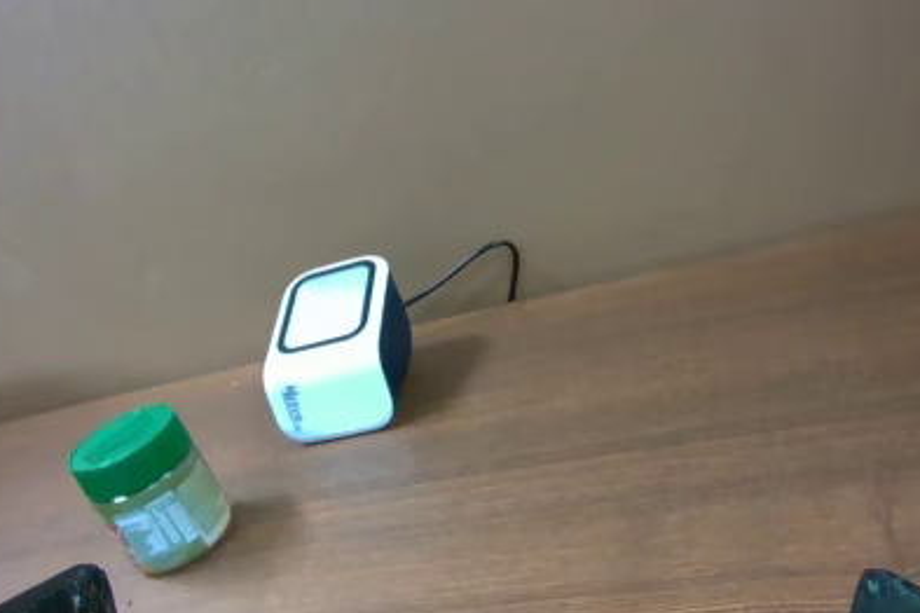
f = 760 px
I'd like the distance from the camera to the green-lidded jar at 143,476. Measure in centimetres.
42.8 centimetres
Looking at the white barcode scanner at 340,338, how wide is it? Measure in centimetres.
10.7 centimetres
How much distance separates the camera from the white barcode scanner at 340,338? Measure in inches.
20.6 inches
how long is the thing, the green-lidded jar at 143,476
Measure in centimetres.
9.6 centimetres
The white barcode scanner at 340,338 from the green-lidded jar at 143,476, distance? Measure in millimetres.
154 millimetres
